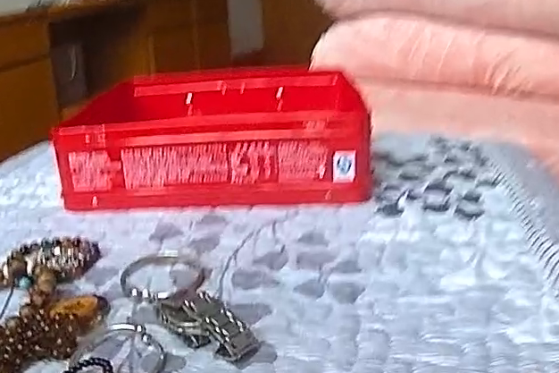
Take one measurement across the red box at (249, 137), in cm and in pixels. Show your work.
True span ~ 23.6 cm
Edge pixels: (52, 142), (370, 134)
Span in the image = sqrt((370 - 52)**2 + (142 - 134)**2) = 318 px
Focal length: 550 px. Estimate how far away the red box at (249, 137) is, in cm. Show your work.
Depth = focal length * true span / span in the image = 550 * 23.6 / 318 = 40.8 cm
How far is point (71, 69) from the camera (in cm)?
207.6
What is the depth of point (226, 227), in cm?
37.8
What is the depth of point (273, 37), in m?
4.184
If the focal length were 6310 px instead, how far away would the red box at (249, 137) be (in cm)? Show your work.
Depth = focal length * true span / span in the image = 6310 * 23.6 / 318 = 468.3 cm
